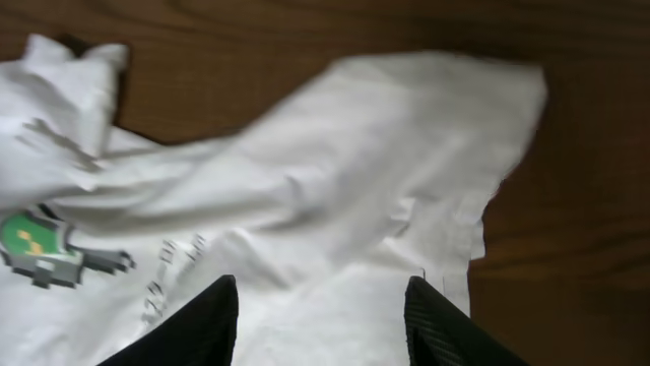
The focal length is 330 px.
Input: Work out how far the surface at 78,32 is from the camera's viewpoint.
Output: I'd estimate 32.6 centimeters.
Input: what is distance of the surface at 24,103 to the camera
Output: That's 33.0 centimeters.
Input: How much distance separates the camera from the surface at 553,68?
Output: The depth is 28.1 centimeters.
